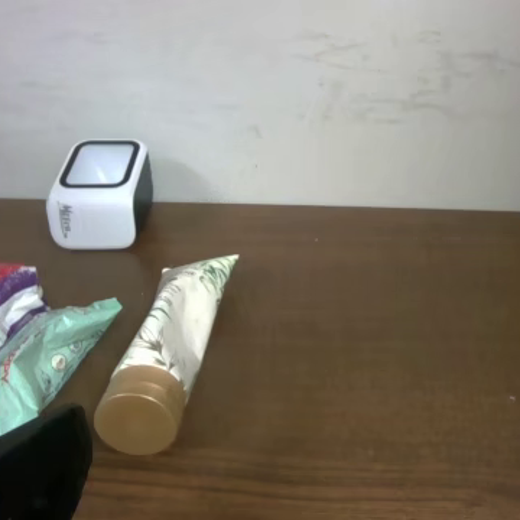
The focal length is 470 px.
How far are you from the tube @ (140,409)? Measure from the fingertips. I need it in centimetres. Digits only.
20.9
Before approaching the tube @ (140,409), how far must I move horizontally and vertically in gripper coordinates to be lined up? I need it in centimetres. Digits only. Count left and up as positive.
(+10.5, -12.0)
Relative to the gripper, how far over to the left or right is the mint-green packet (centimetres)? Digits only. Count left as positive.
+18.5
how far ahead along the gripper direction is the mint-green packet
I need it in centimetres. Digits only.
14.9
